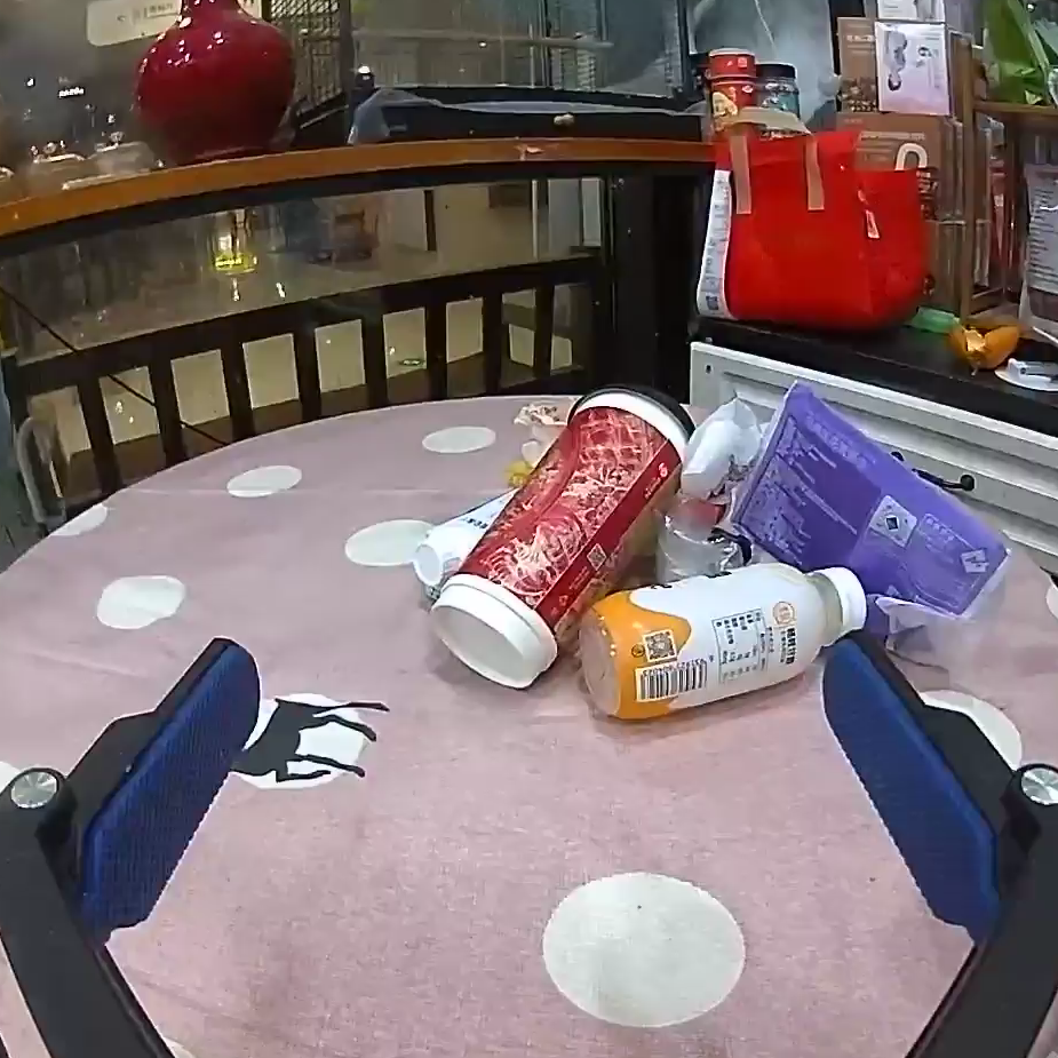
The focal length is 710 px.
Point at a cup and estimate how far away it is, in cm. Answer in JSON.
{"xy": [556, 549], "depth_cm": 33.2}
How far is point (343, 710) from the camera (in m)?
0.321
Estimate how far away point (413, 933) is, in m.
0.205
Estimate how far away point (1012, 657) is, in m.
0.315
